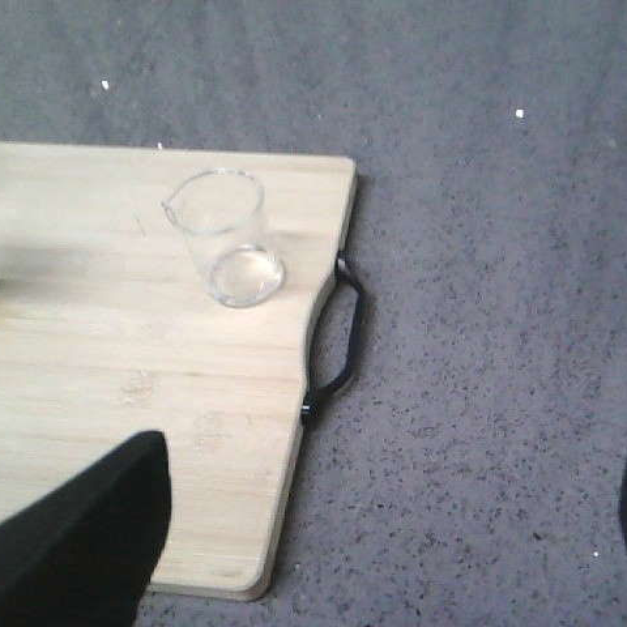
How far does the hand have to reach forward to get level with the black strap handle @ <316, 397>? 0.185 metres
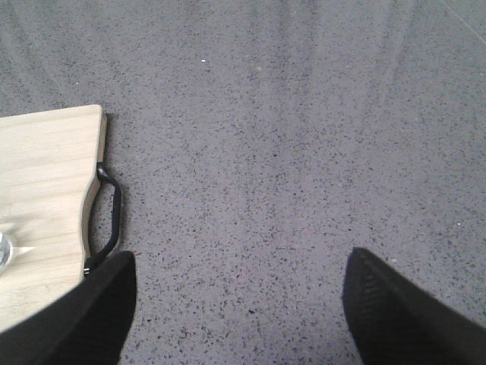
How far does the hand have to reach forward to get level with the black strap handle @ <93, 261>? 0.142 metres
